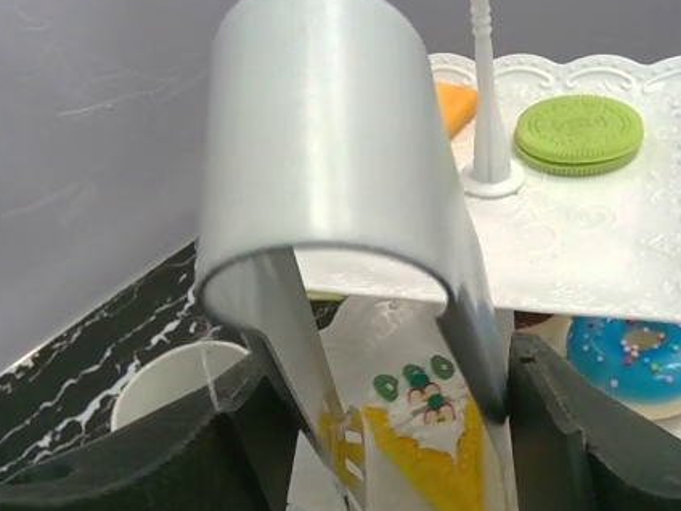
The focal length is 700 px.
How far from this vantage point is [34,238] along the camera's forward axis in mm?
636

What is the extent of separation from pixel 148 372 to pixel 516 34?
0.496 m

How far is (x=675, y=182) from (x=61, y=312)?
58.2 cm

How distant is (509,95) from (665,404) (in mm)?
141

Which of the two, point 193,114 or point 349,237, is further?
point 193,114

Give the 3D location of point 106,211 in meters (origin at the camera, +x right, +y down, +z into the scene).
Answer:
(-0.211, -0.040, 0.677)

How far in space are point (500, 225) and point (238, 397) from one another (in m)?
0.125

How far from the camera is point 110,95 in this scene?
643 mm

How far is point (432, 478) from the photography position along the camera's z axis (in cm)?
26.5

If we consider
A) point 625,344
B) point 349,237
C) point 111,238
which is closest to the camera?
point 349,237

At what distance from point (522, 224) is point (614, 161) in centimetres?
4.2

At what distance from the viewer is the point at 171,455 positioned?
0.273ft

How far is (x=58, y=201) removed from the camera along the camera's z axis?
0.641m

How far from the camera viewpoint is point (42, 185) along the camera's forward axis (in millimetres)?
626

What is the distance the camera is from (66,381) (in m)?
0.573

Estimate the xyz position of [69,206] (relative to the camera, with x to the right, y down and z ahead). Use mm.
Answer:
(-233, -43, 648)

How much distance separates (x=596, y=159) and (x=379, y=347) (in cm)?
14.8

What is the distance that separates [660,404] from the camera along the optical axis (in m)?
0.270

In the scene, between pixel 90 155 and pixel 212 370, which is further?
pixel 90 155

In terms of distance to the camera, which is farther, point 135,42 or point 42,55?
point 135,42

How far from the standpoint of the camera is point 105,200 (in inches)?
26.45

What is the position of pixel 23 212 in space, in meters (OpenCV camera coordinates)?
(-0.261, -0.035, 0.622)

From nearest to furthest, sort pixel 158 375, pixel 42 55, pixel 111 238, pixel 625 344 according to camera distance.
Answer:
pixel 625 344 < pixel 158 375 < pixel 42 55 < pixel 111 238
